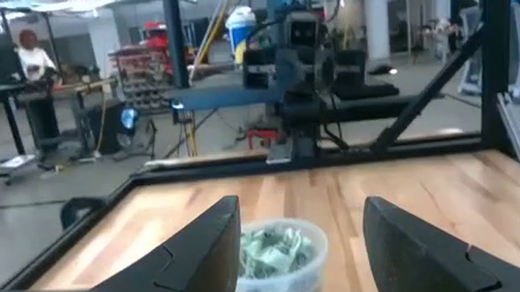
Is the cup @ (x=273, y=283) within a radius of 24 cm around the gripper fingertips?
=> yes
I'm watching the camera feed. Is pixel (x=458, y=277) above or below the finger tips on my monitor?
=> below
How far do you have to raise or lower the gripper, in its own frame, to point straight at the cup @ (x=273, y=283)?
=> down 12.6 cm
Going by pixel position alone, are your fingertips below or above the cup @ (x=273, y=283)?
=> above
